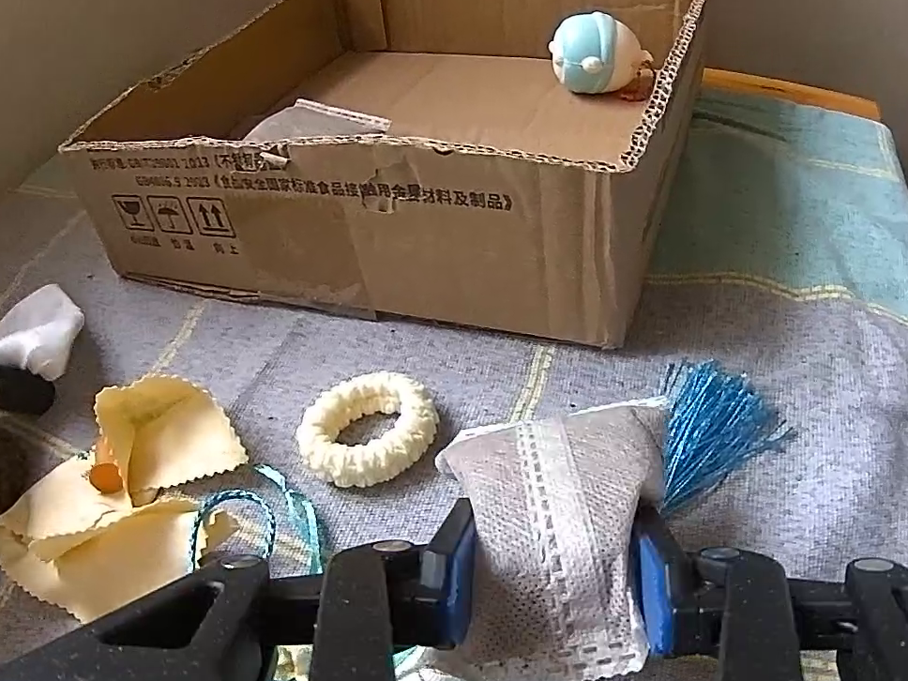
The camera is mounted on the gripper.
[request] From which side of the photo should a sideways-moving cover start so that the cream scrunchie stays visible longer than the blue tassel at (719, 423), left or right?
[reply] right
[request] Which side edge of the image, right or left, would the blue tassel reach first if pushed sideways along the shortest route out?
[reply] right
